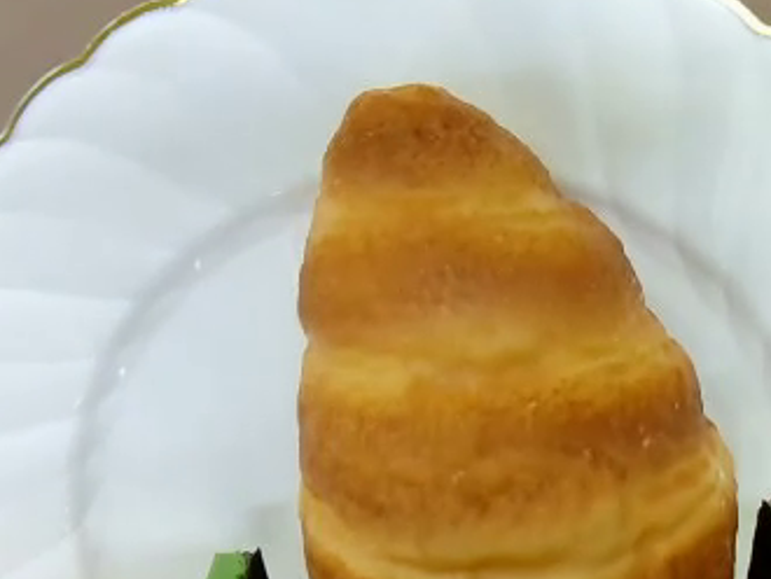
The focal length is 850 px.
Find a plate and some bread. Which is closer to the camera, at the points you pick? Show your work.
Plate: pixel (99, 349), depth: about 14.8 cm
Bread: pixel (519, 493), depth: about 11.2 cm
Comparison: 11.2 < 14.8
Closer: bread
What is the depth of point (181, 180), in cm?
14.0
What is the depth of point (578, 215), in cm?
12.5
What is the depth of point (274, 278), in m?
0.146
